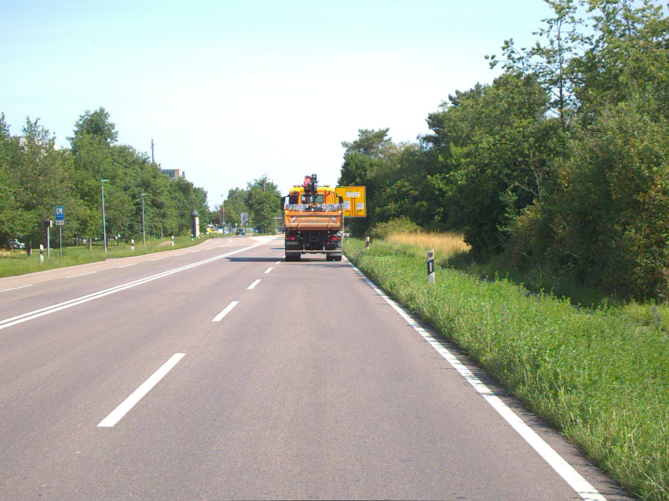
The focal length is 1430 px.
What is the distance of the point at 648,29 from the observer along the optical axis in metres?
51.4

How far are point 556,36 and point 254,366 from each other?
40385 mm

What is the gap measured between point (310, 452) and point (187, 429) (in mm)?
1352

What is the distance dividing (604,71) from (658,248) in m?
26.5

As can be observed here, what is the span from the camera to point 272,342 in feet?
61.0

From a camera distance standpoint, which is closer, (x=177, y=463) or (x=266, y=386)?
(x=177, y=463)

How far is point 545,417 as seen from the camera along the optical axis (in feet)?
37.3

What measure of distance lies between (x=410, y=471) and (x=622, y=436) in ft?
4.47

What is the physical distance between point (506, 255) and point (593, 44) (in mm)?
9035

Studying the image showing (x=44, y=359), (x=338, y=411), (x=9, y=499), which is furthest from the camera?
(x=44, y=359)

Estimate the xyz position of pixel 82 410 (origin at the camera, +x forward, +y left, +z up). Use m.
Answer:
(11.72, 2.06, -1.30)

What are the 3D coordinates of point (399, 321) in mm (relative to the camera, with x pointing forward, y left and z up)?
(22684, -1022, -1118)

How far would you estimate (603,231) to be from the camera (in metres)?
32.4

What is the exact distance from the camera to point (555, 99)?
5351 centimetres

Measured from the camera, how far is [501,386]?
13621 millimetres

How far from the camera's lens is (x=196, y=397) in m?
12.7

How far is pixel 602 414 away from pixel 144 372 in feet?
19.5

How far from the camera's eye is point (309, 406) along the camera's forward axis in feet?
39.4

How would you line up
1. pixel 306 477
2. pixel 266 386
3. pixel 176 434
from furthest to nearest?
pixel 266 386 → pixel 176 434 → pixel 306 477

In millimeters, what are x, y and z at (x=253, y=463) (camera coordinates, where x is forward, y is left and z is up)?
(9194, 522, -1357)

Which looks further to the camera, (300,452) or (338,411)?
(338,411)

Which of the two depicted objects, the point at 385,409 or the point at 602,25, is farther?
the point at 602,25

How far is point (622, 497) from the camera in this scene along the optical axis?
26.6 feet
